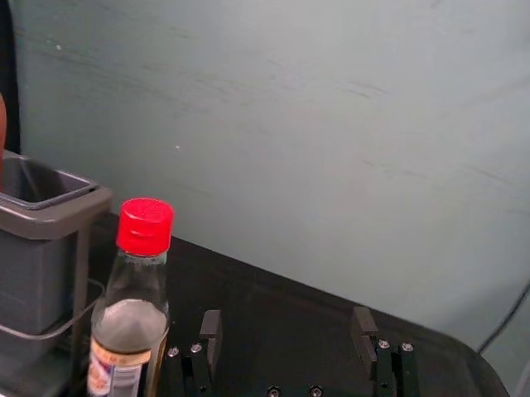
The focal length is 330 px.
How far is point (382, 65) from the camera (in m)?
0.614
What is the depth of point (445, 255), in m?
0.706
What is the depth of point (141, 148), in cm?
77.4
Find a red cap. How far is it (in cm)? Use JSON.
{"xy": [146, 218], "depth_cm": 16.7}
